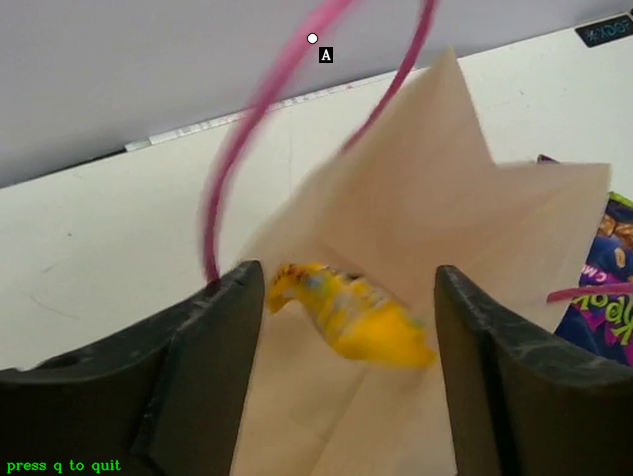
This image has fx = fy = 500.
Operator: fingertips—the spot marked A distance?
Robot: about 0.351 meters
